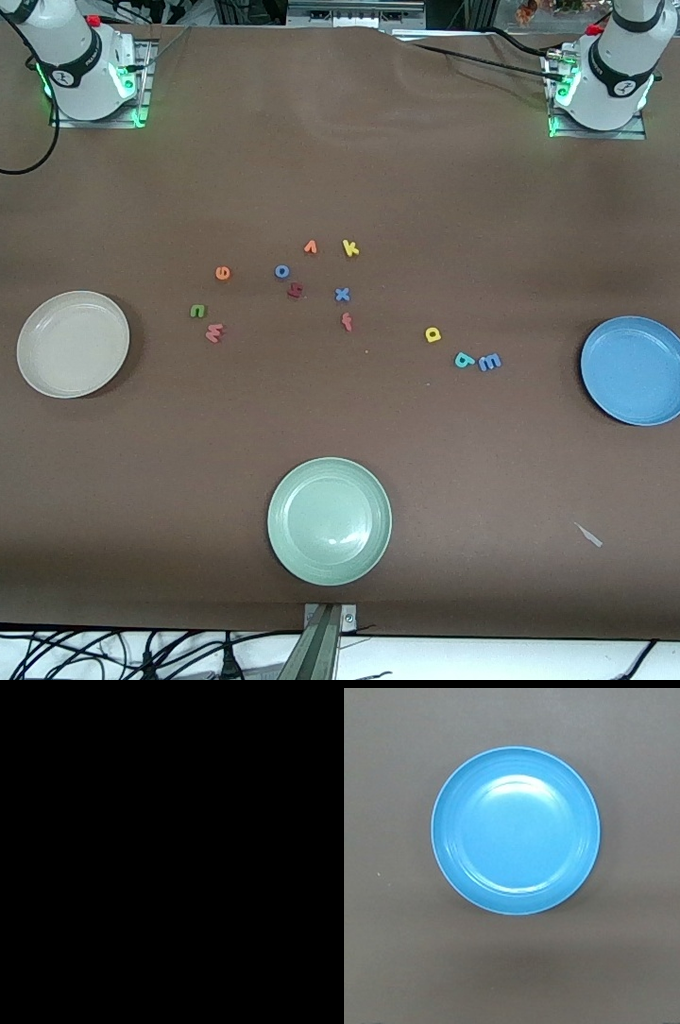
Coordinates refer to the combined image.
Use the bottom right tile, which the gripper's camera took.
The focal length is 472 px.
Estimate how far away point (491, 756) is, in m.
0.543
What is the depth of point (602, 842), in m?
0.574
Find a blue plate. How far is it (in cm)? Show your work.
Pixel: (515, 830)
Edges: (431, 831), (600, 831)
Span in the image = 600 - 431 = 169 px
Physical span: about 19.7 cm
Depth = focal length * physical span / span in the image = 472 * 19.7 / 169 = 55.0 cm
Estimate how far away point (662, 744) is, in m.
0.557
